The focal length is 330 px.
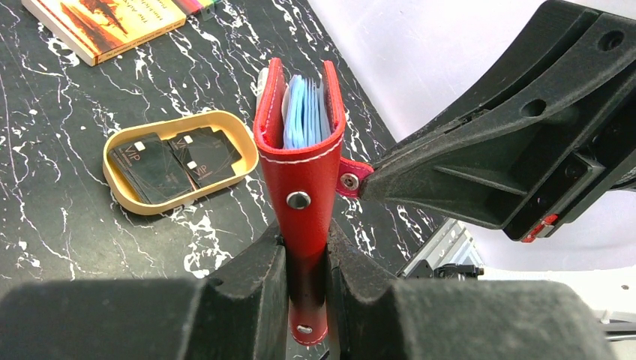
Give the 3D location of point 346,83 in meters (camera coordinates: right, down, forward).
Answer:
(0.077, -0.224, 0.731)

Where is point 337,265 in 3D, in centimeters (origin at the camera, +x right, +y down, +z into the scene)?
(0.7, 2.2, 8.8)

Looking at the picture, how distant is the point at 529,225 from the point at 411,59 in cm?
62.5

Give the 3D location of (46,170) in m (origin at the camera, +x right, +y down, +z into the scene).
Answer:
(-0.291, -0.014, 0.351)

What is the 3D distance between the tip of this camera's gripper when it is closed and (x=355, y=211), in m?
0.455

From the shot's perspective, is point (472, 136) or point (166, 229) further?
point (166, 229)

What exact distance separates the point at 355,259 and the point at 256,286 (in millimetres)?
34

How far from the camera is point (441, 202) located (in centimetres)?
16.6

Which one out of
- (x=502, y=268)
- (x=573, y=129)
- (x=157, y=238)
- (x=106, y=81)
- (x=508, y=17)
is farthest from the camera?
(x=502, y=268)

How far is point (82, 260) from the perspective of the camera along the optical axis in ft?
1.110

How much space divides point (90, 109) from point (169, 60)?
0.144 m

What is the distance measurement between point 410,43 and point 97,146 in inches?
24.20

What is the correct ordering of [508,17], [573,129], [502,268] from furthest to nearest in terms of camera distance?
[502,268] > [508,17] > [573,129]

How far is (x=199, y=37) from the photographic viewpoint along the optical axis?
1.772ft

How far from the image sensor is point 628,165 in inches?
5.49

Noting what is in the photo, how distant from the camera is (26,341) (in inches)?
1.17

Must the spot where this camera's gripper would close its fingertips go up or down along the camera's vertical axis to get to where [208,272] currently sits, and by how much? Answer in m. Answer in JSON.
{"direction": "down", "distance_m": 0.095}

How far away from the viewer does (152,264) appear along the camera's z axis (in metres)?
0.375

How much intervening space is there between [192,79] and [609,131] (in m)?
0.500

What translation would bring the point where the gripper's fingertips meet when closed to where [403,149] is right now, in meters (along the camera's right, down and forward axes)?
(0.045, -0.033, 0.002)

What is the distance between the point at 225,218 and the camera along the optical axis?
447 millimetres

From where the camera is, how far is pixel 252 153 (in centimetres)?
47.5

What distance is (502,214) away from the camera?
167mm

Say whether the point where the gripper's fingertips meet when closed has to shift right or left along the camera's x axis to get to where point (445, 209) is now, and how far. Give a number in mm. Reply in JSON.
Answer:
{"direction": "right", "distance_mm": 70}

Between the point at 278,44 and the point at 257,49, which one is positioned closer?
the point at 257,49

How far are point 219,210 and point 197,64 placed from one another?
0.245 m

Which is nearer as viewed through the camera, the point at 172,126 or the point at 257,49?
the point at 172,126
